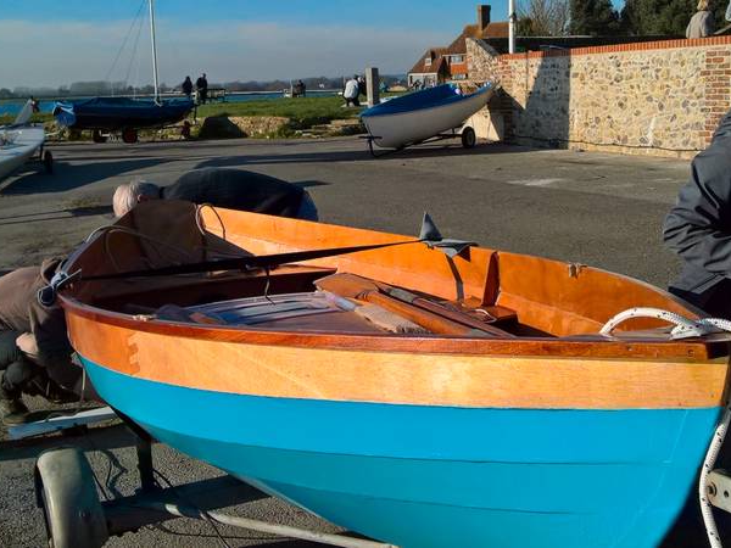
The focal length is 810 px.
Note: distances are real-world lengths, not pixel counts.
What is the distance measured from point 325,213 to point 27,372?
6780mm

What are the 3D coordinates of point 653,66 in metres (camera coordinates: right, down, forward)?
(5.10, -3.68, 14.26)

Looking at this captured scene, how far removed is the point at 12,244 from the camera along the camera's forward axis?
972 centimetres

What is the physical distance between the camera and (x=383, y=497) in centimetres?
250

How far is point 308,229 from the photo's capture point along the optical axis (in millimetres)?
4372

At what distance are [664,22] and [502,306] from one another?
132 feet

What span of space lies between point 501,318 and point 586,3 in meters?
43.4

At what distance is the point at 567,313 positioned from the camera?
3150mm

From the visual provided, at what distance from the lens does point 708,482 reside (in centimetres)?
204

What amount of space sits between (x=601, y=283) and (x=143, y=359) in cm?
167

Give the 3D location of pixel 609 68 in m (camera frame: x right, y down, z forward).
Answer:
(4.63, -3.89, 15.28)

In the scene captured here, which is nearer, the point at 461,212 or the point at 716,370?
the point at 716,370

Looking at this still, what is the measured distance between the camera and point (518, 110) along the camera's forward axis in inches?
715

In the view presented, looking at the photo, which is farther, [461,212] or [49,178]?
[49,178]

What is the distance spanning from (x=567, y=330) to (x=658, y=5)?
42768mm

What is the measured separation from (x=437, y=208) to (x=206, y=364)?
830 cm

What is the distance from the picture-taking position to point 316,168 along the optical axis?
1605 cm

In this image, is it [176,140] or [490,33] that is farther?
[490,33]

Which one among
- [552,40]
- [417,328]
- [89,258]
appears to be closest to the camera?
[417,328]

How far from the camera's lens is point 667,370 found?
6.53 feet

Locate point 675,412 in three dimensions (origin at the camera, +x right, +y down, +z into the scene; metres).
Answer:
(0.78, 0.35, 2.02)

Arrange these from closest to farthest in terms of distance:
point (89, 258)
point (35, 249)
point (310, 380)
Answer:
point (310, 380) → point (89, 258) → point (35, 249)

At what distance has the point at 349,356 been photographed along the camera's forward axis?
2319 millimetres
